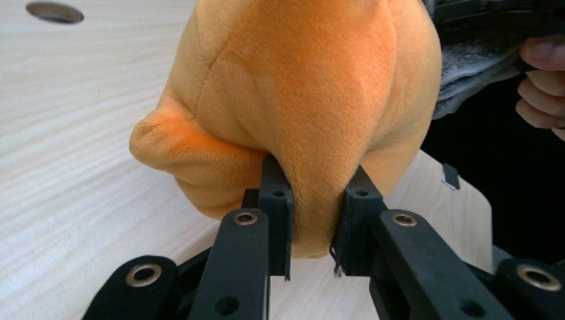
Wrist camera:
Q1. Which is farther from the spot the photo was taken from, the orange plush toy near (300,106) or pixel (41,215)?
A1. pixel (41,215)

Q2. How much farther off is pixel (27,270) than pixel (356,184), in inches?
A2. 2.5 inches

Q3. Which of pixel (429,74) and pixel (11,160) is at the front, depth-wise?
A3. pixel (429,74)

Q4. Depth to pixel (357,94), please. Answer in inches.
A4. 3.1 inches

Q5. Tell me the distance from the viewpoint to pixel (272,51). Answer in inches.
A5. 3.2 inches

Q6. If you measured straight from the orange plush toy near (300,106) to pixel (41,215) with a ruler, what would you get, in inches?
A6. 7.0 inches

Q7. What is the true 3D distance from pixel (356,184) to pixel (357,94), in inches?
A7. 1.0 inches

